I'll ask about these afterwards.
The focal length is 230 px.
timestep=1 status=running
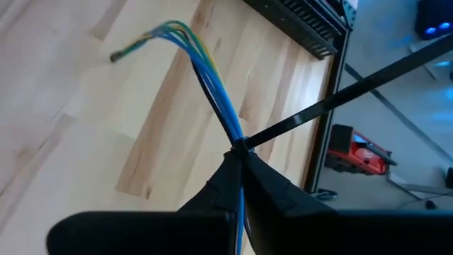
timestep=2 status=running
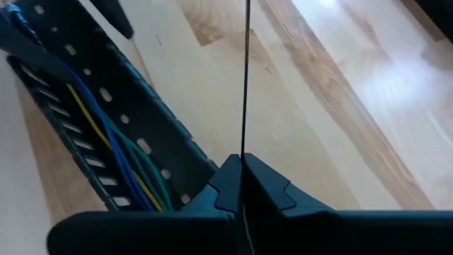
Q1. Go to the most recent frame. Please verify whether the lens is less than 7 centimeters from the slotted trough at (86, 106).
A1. no

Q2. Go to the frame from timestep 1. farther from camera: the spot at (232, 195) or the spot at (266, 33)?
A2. Of the two, the spot at (232, 195) and the spot at (266, 33), the farther is the spot at (266, 33).

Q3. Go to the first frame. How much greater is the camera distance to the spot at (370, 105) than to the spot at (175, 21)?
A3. From the viewpoint, the spot at (370, 105) is farther than the spot at (175, 21) by approximately 160.6 centimeters.

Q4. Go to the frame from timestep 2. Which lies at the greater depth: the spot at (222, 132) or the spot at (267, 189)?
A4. Comparing the spot at (222, 132) with the spot at (267, 189), the object at greater depth is the spot at (222, 132).

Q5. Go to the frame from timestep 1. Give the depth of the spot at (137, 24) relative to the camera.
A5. The z-distance from the camera to the spot at (137, 24) is 32.4 centimeters.

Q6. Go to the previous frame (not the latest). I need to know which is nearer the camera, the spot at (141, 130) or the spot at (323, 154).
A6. Depth-wise, of the spot at (141, 130) and the spot at (323, 154), the nearer is the spot at (141, 130).

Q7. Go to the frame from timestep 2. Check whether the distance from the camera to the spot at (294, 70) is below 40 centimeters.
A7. yes

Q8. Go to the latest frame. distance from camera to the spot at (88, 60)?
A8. The spot at (88, 60) appears at a camera distance of 16.5 centimeters.

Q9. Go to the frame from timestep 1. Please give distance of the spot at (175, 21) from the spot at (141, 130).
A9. The straight-line distance between the spot at (175, 21) and the spot at (141, 130) is 17.2 centimeters.

